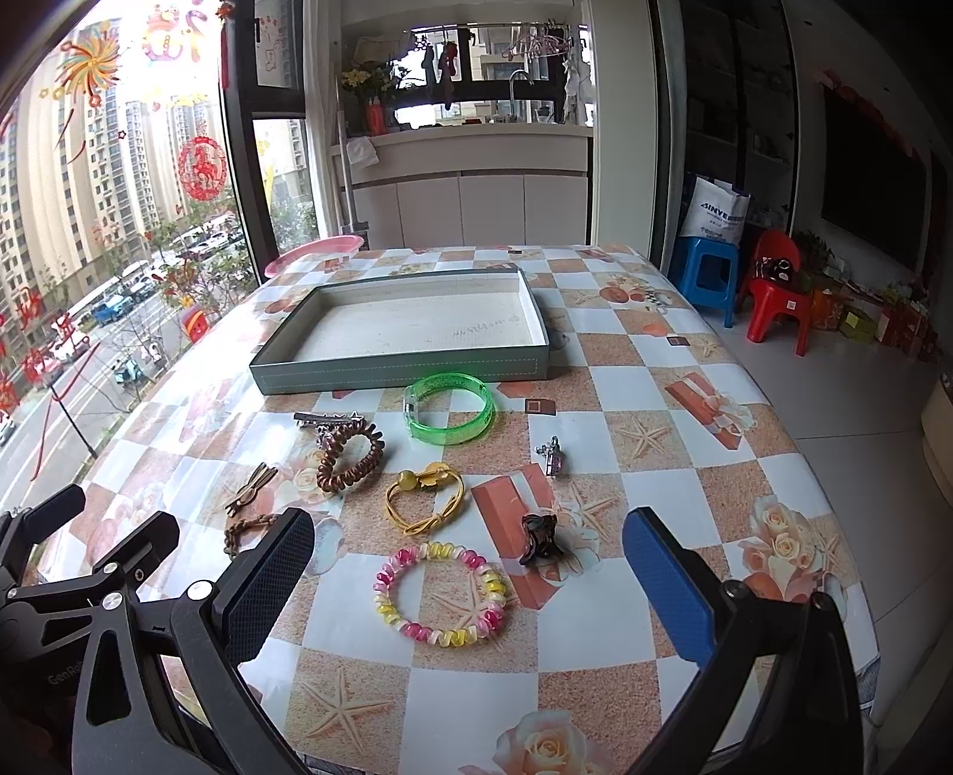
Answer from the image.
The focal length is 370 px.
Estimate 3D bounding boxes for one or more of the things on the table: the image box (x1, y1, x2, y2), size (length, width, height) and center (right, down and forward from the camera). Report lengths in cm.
- brown coiled hair tie: [317, 418, 385, 493]; [5.8, 3.6, 2.4]; [-9.0, 4.9, 24.7] cm

